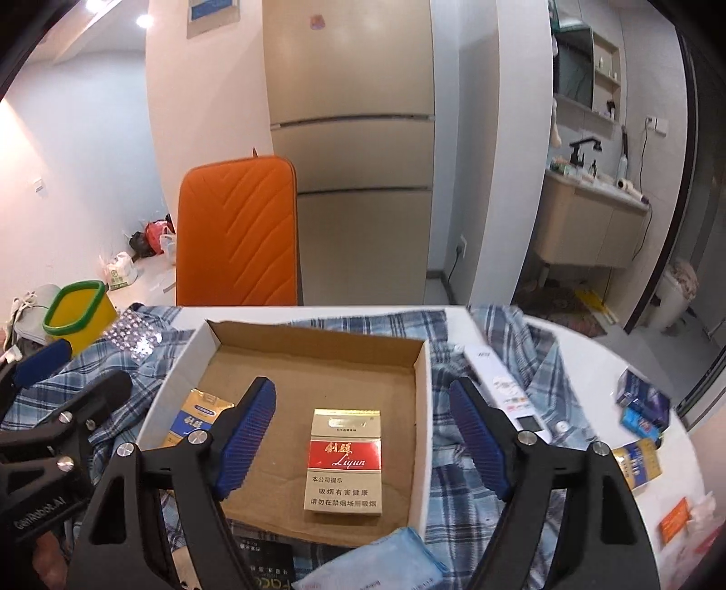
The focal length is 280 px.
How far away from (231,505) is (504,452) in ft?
0.713

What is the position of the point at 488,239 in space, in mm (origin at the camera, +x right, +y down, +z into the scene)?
(515, -272, 1036)

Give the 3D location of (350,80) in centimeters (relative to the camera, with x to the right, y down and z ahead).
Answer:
(-3.7, -66.5, 62.1)

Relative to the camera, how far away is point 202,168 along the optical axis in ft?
1.583

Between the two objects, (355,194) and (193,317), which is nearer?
(193,317)

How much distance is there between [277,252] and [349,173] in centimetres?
48.8

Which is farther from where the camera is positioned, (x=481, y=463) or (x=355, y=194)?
(x=355, y=194)

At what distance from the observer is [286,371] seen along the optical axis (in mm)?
274

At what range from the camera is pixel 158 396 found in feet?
0.652

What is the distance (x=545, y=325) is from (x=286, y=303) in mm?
427

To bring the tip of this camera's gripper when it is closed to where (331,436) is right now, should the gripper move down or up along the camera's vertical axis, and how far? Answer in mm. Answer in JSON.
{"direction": "down", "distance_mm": 65}

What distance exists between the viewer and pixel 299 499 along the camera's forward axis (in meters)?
0.176

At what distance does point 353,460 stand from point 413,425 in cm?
6.8

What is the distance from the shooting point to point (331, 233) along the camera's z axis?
95.2 cm

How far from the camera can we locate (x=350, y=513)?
155 mm

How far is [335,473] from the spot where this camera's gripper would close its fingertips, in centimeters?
10.1

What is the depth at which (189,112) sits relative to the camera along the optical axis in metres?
0.992

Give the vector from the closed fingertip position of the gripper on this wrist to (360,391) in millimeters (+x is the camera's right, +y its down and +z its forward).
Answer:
(-3, 45, 127)

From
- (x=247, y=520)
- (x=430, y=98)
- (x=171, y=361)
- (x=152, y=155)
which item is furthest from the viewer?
(x=152, y=155)

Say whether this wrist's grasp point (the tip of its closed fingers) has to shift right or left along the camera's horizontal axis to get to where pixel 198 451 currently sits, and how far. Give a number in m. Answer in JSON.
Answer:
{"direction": "left", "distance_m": 0.048}

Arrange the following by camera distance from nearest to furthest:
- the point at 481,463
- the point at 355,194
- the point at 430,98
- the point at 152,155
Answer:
the point at 481,463
the point at 430,98
the point at 355,194
the point at 152,155

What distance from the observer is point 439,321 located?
33.3cm

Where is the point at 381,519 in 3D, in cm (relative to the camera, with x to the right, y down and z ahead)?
(1.4, 16.0, 16.4)

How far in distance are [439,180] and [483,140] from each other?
0.430m

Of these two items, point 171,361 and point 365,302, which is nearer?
point 171,361

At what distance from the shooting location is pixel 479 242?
3.535 ft

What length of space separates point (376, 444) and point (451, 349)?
0.147 m
